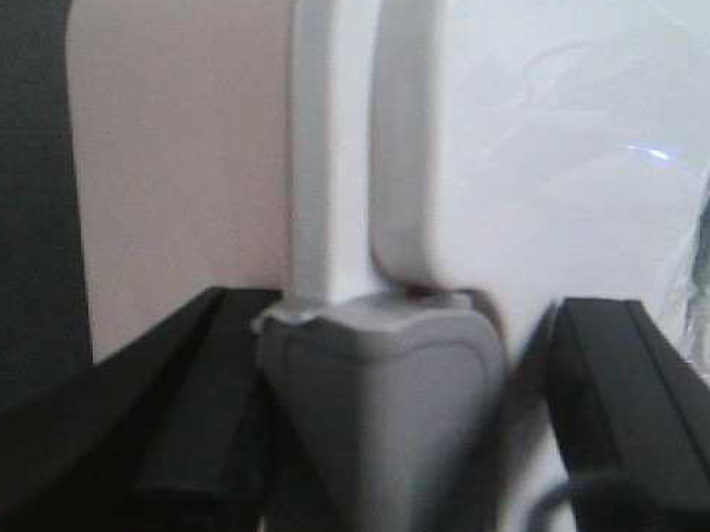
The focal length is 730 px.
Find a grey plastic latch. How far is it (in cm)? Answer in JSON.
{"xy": [377, 429], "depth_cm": 8.4}
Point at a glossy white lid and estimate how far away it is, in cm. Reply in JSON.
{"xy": [591, 89], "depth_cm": 10.8}
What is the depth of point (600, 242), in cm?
12.2
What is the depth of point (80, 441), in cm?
6.9
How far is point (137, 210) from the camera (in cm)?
12.7
